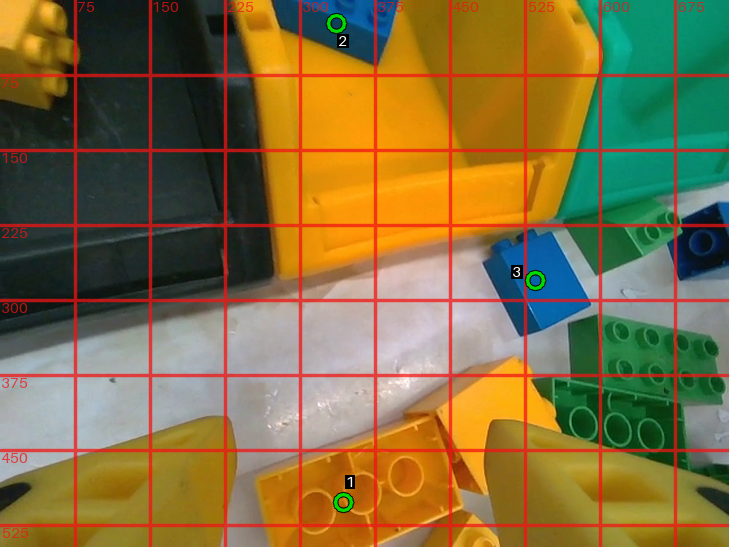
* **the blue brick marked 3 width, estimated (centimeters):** 3.6
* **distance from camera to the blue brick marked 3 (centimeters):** 19.7
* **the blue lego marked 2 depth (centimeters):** 20.9
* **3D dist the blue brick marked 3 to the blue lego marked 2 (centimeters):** 15.0
